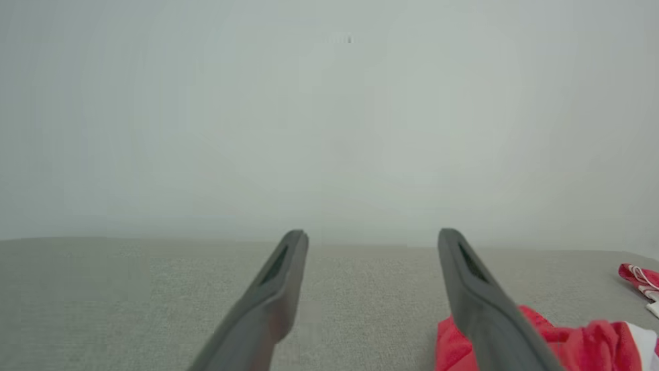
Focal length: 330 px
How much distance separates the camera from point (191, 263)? 35.6 cm.
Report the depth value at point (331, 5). 46.2 cm.
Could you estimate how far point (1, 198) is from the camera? 50.5 cm.
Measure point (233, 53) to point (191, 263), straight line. 28.6 cm.
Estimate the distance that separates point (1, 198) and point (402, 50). 62.2 cm.
